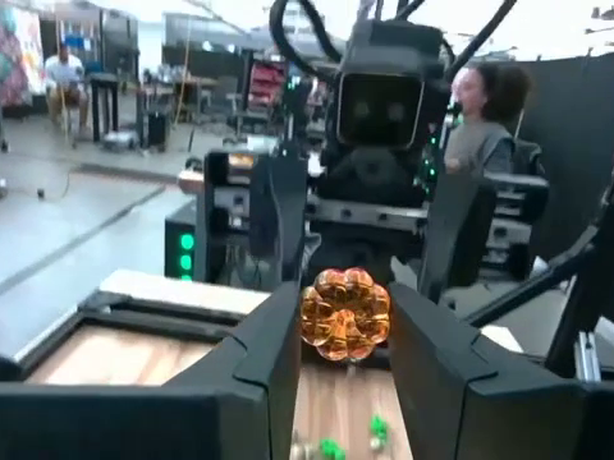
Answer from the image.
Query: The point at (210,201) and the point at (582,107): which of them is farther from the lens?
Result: The point at (582,107)
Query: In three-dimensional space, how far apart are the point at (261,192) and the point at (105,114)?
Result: 6.05 m
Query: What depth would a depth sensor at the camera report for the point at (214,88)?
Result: 5.36 m
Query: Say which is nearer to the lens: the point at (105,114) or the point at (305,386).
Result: The point at (305,386)
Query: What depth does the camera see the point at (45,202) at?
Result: 3.51 m
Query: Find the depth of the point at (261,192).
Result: 0.22 m
